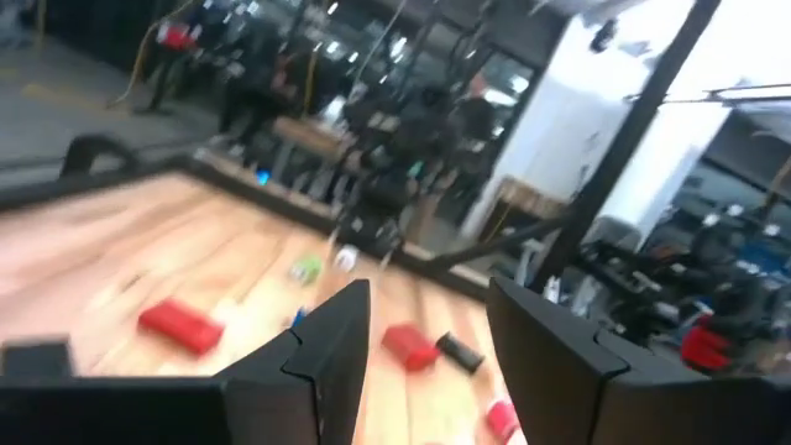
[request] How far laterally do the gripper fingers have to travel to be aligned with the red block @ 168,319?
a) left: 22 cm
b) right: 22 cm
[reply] a) left: 22 cm
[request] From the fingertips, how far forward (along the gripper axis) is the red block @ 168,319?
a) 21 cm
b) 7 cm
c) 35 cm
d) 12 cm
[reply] a) 21 cm
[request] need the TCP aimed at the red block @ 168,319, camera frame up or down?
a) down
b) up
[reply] a) down
